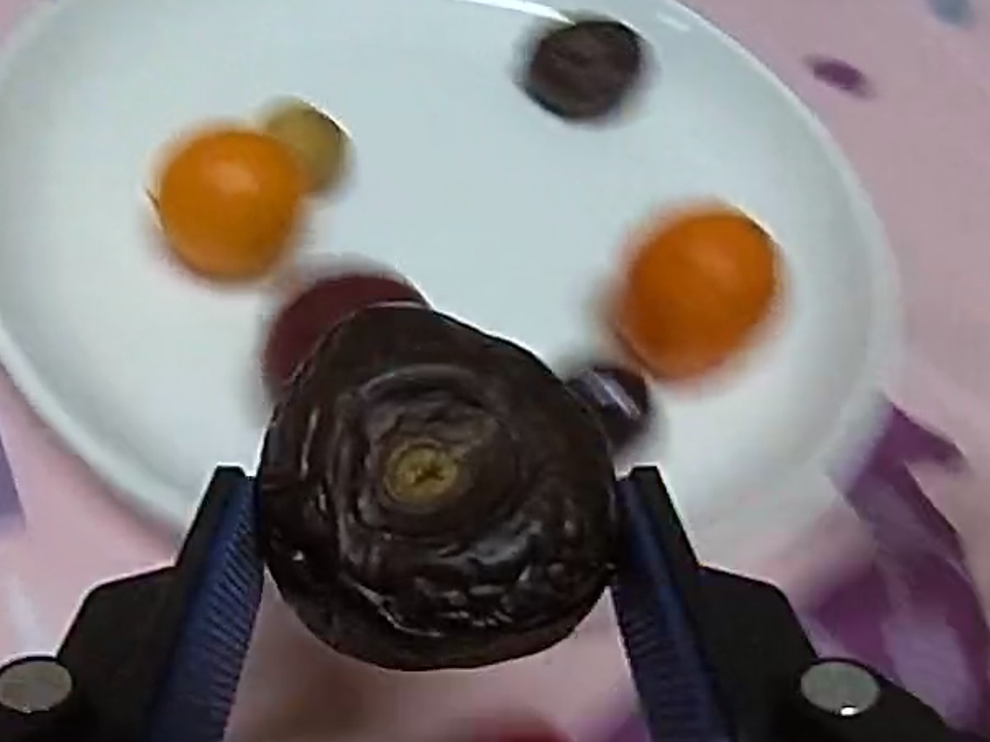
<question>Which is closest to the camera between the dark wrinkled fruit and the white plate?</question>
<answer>The dark wrinkled fruit is nearer.</answer>
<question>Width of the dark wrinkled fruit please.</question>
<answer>I'd estimate 4.2 centimetres.</answer>
